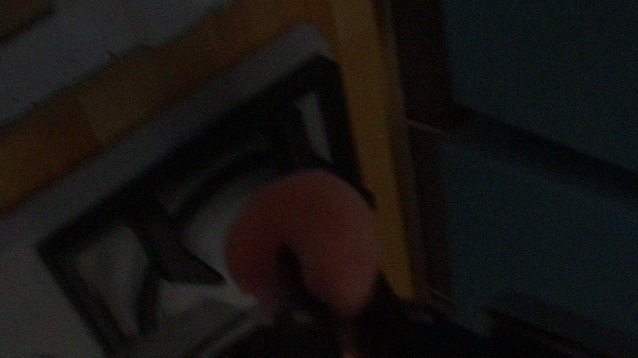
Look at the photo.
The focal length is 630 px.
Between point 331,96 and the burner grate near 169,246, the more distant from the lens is point 331,96.
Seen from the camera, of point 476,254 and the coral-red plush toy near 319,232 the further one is point 476,254.
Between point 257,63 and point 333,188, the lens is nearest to point 333,188.
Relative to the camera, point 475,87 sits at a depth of 0.265 metres.
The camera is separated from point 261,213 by 0.158 metres.
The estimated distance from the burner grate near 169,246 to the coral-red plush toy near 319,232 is 0.088 metres.
